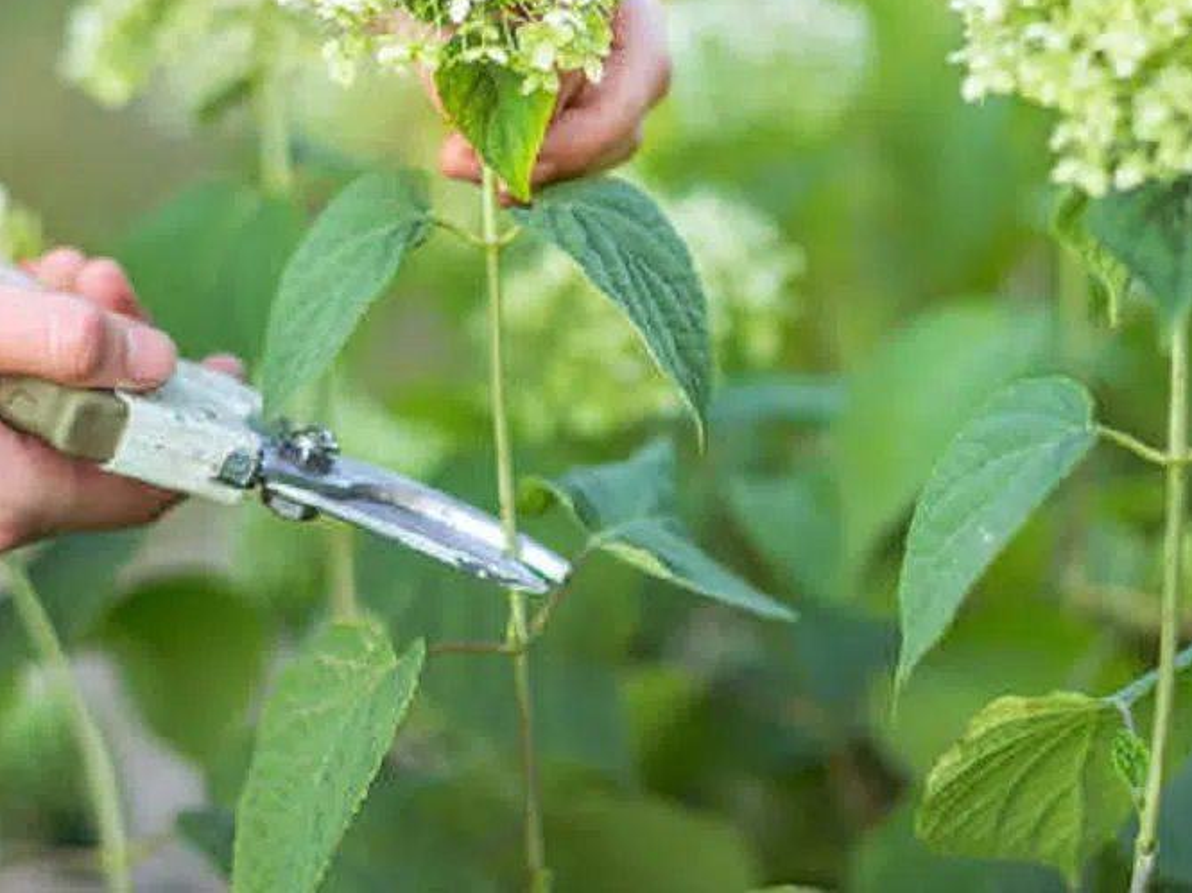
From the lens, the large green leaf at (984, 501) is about 88cm away.
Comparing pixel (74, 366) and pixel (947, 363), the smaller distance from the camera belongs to pixel (74, 366).
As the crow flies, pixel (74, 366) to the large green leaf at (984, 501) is 23cm.
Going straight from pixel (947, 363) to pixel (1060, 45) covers 47cm.
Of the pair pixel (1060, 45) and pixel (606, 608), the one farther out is pixel (606, 608).
